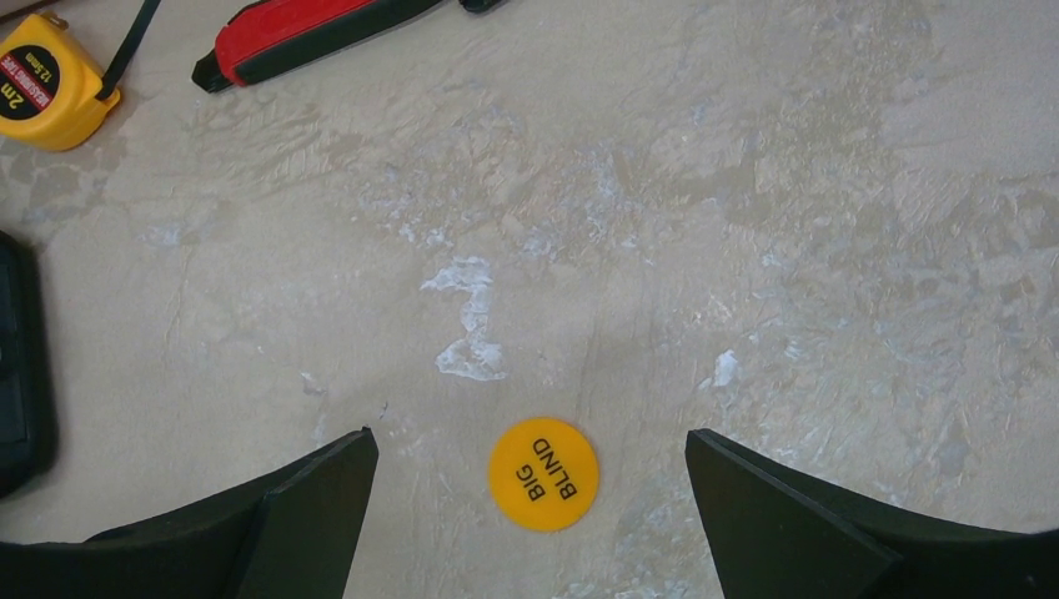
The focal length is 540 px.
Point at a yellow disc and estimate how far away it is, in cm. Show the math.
Pixel: (542, 462)
Edge pixels: (543, 418), (543, 530)
Apparent size = 530 − 418 = 112 px
Real size ≈ 4.8 cm
Depth = focal length × real size ÷ apparent size = 540 × 4.8 ÷ 112 = 23.1 cm
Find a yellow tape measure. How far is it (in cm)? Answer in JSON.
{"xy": [60, 94], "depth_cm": 26.6}
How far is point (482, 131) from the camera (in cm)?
26.1
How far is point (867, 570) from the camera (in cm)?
6.8
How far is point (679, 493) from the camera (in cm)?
23.3
